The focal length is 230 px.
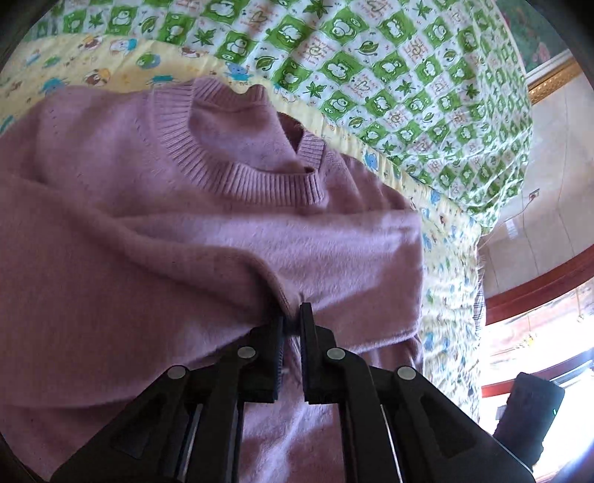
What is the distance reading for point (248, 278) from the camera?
11.8cm

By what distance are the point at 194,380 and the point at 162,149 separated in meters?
0.16

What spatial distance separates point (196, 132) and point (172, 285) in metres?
0.13

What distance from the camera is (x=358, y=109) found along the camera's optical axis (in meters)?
0.25

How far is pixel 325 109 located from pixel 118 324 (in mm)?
306

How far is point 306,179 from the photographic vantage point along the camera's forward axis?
203 millimetres

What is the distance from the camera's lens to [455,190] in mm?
433

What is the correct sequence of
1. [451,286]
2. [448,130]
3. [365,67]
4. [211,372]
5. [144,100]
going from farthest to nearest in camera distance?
[451,286] → [448,130] → [365,67] → [144,100] → [211,372]

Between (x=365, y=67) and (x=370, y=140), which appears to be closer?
(x=365, y=67)

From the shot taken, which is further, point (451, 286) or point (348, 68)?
point (451, 286)

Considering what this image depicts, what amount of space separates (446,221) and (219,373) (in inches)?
23.24

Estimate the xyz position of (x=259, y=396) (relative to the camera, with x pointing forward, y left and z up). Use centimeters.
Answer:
(6.4, 1.1, -4.9)

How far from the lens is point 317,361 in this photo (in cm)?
7.7

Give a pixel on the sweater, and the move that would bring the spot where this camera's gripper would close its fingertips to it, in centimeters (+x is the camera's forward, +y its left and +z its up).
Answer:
[149,208], offset (0.2, 9.8, 6.3)

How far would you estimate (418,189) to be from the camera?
1.305ft

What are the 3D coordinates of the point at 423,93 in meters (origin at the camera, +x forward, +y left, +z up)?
(0.211, -0.174, 0.207)

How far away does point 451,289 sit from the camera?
454 mm

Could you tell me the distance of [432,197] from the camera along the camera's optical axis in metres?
0.43
